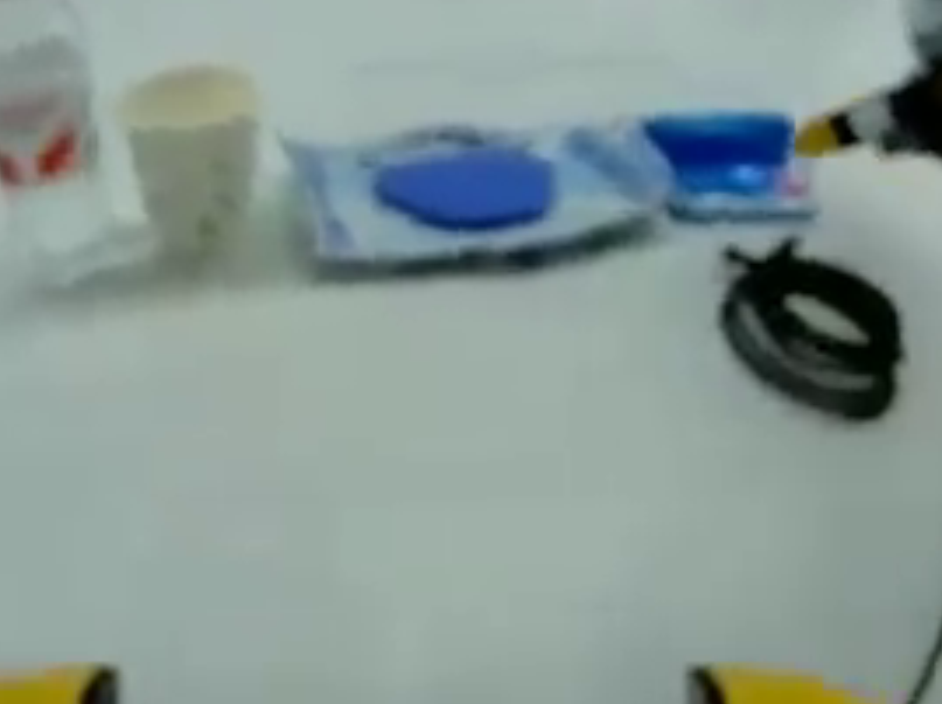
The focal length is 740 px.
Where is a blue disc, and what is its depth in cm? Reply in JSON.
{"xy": [481, 187], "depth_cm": 41.0}
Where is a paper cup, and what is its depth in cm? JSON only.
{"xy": [190, 120], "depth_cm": 31.9}
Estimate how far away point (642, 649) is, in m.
0.243
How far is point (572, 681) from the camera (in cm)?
23.5
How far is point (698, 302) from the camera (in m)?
0.379
